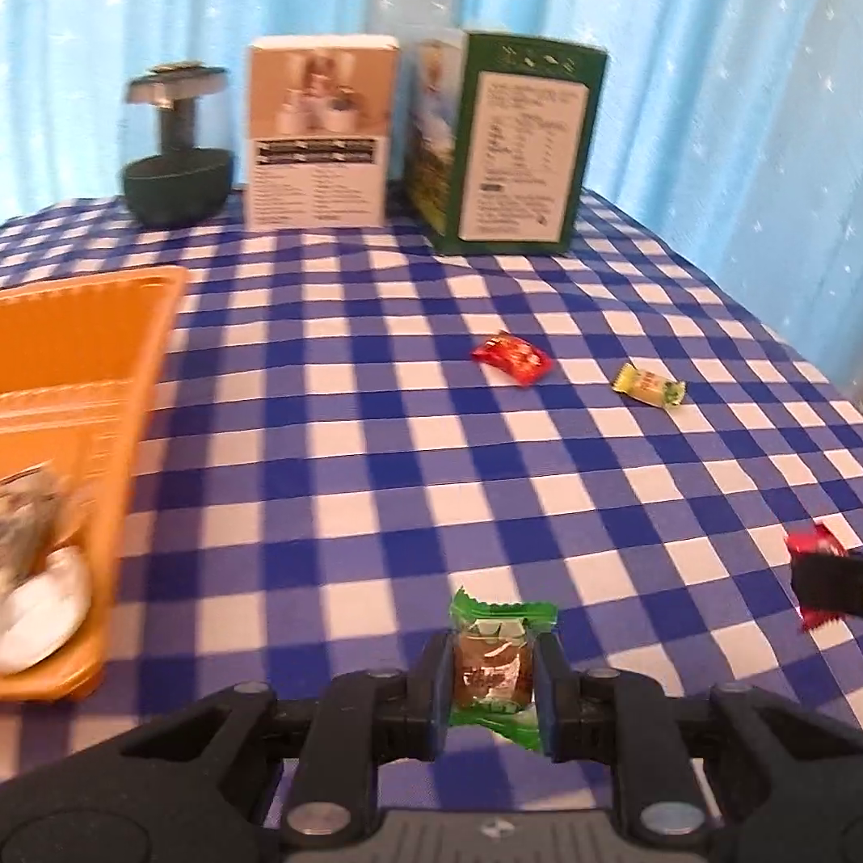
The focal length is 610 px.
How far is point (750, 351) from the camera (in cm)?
46.7
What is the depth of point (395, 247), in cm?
50.4
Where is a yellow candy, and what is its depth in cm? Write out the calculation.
Location: (648, 384)
Edge pixels: (616, 375), (684, 400)
Size in pixels = √((684 − 616)² + (400 − 375)²) = 72 px
Physical size ≈ 4.9 cm
Distance from the camera = focal length × physical size / size in pixels = 610 × 4.9 / 72 = 41.5 cm
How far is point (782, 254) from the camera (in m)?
0.82
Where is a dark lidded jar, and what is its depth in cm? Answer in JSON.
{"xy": [178, 162], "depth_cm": 47.3}
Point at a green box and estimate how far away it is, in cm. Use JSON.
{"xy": [513, 141], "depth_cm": 43.8}
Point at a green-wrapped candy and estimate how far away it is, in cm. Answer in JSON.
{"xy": [494, 667], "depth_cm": 13.8}
